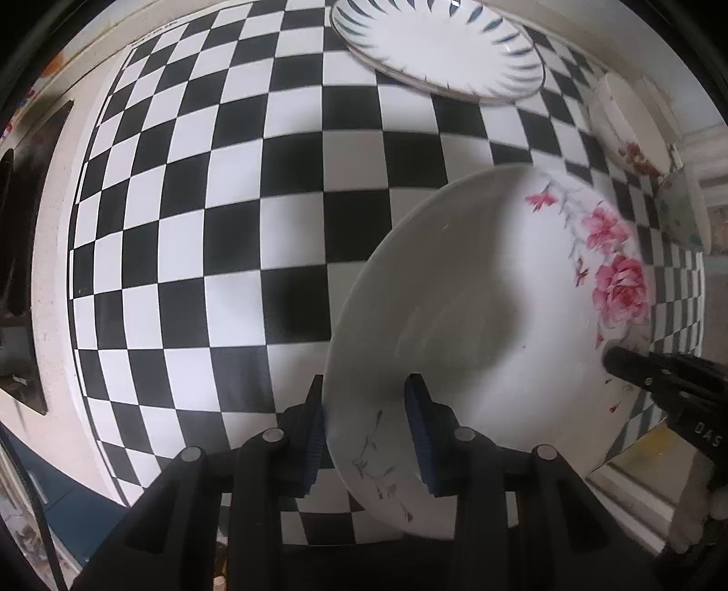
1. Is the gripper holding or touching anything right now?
It appears to be gripping the edge of a large white dish.
2. Can you estimate how far the checkered table at 228,227 is from point 377,88? Use cm.
~17.0 centimetres
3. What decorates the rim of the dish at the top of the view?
Short dark blue-green strokes
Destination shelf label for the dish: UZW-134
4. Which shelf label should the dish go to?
The dish should go to the shelf labelled UZW-134.
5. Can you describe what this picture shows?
A wrist camera looks down past black gripper fingers at white decorated dishes on a black and white checkered surface, with another robotic arm at the right.
